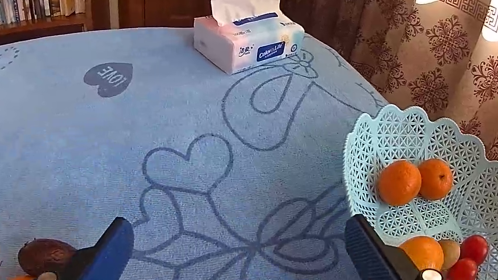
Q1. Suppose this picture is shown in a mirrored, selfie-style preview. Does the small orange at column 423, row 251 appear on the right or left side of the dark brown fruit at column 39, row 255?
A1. left

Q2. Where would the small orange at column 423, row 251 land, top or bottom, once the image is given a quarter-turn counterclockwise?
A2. top

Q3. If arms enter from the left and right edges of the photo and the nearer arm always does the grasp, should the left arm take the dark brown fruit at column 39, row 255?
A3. yes

